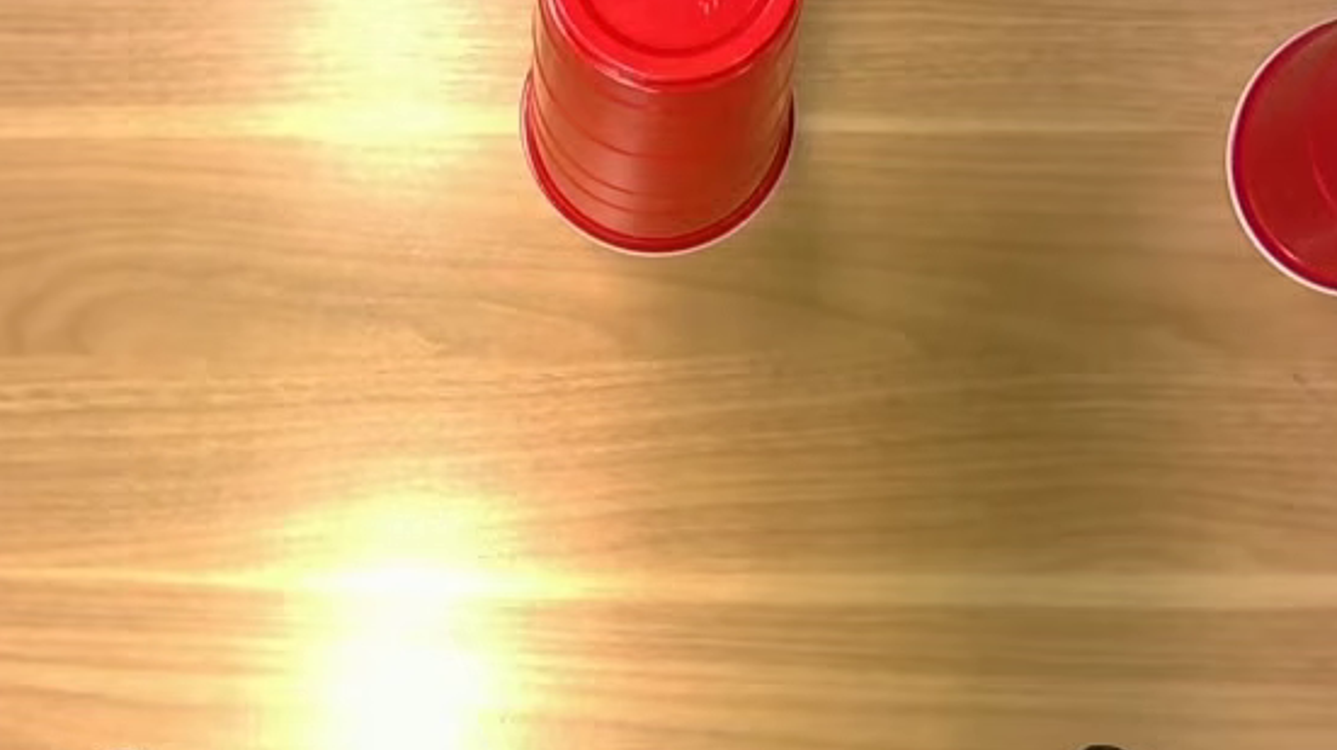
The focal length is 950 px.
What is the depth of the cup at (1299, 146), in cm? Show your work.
Physical span ≈ 8.4 cm
Edge pixels: (1299, 35), (1299, 280)
Apparent span = 280 - 35 = 245 px
Distance from the camera = focal length · physical span / apparent span = 950 · 8.4 / 245 = 32.6 cm
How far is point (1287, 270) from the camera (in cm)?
33.0
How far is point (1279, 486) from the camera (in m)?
0.334
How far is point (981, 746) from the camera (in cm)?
34.0
